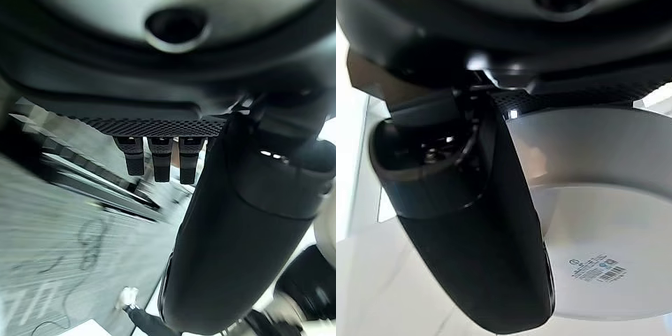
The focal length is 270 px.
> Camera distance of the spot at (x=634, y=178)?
0.10 metres
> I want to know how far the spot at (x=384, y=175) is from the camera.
0.05 metres
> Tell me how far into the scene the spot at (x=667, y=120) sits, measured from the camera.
0.11 metres
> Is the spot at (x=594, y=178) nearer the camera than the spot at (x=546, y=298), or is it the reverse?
the spot at (x=546, y=298)
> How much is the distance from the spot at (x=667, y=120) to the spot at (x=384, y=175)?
0.11 metres
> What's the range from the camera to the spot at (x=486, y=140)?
0.06 metres
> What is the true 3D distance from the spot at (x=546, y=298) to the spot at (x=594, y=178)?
0.05 metres
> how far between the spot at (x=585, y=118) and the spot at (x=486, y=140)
0.07 metres
